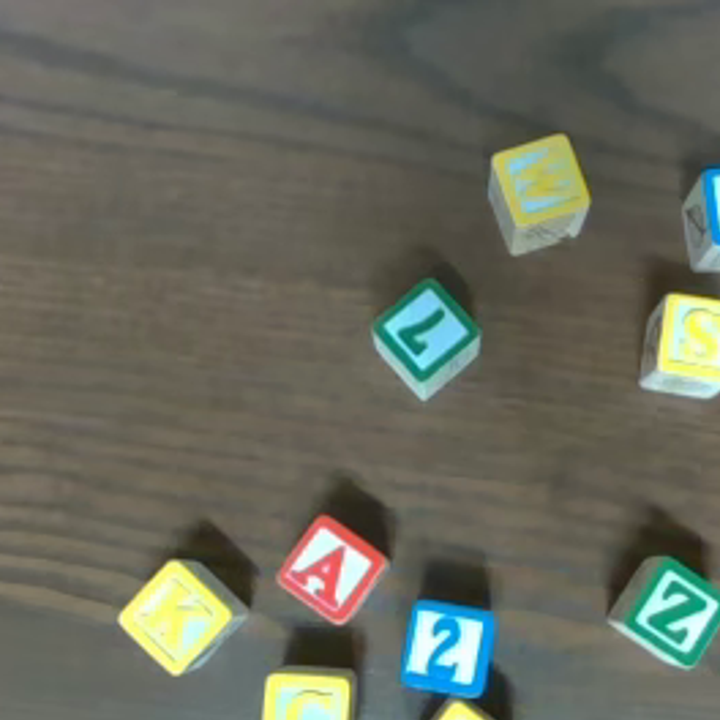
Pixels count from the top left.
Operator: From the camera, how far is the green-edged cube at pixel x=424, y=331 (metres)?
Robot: Estimated at 0.325 m.
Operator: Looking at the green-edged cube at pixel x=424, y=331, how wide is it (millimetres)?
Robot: I'd say 33 mm.
